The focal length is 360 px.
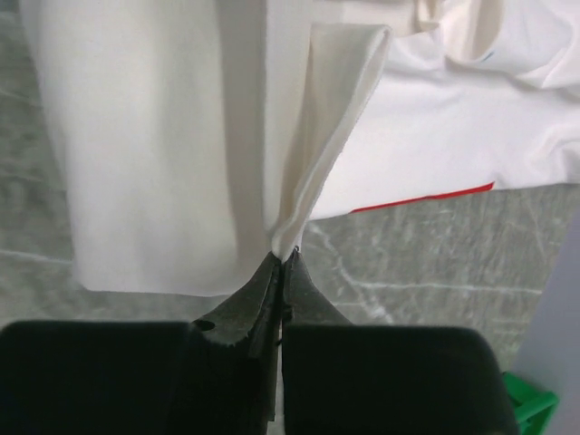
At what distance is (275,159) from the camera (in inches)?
5.84

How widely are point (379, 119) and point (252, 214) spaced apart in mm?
112

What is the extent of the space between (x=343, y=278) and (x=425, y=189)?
96 millimetres

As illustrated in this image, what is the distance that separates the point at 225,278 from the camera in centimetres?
20.6

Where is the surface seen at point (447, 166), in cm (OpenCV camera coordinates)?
(12.1, -4.0, 28.8)

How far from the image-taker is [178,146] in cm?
18.1

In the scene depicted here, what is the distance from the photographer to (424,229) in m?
0.308

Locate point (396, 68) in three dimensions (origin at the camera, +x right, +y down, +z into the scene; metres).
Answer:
(0.063, -0.093, 0.224)

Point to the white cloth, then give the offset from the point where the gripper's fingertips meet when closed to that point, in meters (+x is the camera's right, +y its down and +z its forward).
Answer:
(307, 180), offset (0.010, -0.034, 0.005)

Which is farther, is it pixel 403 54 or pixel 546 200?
pixel 546 200

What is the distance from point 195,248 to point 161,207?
0.096ft

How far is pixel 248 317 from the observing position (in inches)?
3.21

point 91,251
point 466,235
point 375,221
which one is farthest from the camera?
point 466,235

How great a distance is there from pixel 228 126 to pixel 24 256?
12.5 cm

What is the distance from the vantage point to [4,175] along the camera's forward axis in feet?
0.542

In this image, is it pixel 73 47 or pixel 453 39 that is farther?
pixel 453 39

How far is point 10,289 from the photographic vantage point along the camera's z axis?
0.606 ft

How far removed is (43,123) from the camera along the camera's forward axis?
164 mm
